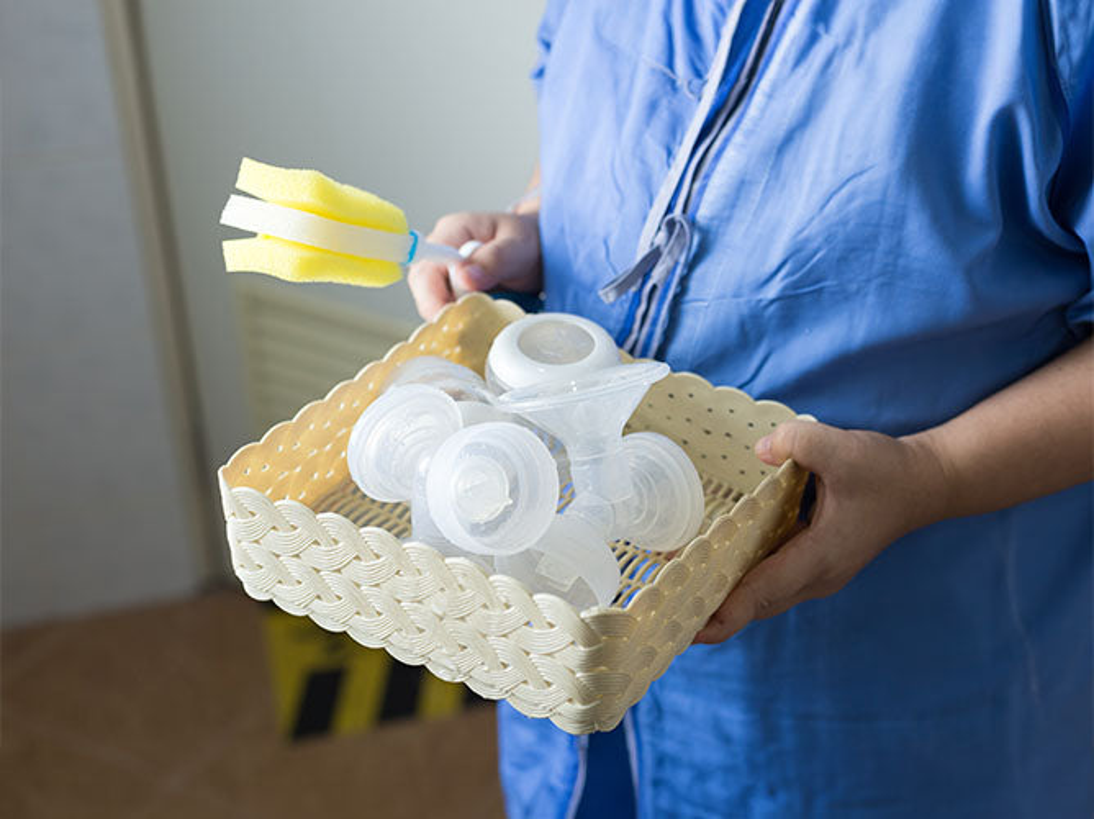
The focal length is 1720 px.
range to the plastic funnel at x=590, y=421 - 28.1 inches.
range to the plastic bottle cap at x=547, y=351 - 29.1 inches.
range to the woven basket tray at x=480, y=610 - 25.5 inches.
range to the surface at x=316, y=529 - 26.5 inches.
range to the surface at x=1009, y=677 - 32.3 inches.
